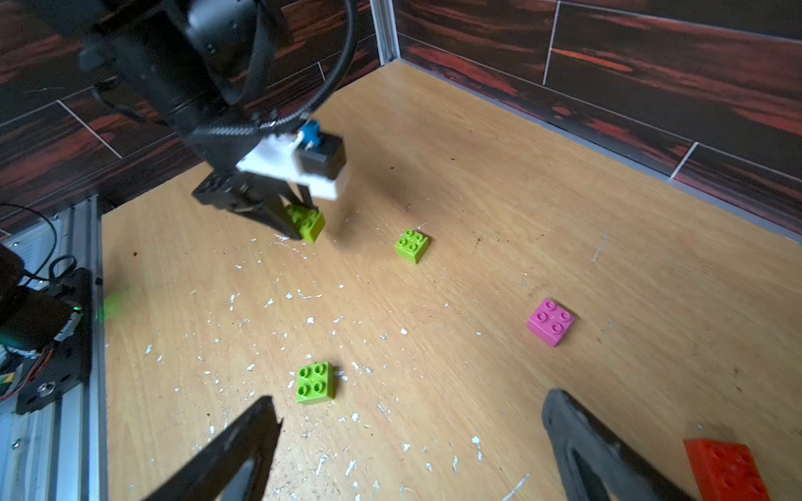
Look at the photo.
Which of the lime green lego brick @ x=307, y=218 or the lime green studded plastic brick @ x=315, y=376 has the larger y coordinate if y increases downward in the image? the lime green studded plastic brick
Always grabbing the leftmost remaining item in view, which of the small red studded plastic brick @ x=722, y=463 or the pink studded plastic brick @ x=549, y=322 gets picked second? the small red studded plastic brick
If one person said the lime green lego brick @ x=307, y=218 is left of the small red studded plastic brick @ x=722, y=463 and another said the small red studded plastic brick @ x=722, y=463 is left of the lime green lego brick @ x=307, y=218, which claim would be wrong, the second claim or the first claim? the second claim
If the lime green studded plastic brick @ x=315, y=376 slid into the pink studded plastic brick @ x=549, y=322, which way would the pink studded plastic brick @ x=549, y=322 get knocked from the camera's view, left or right? right
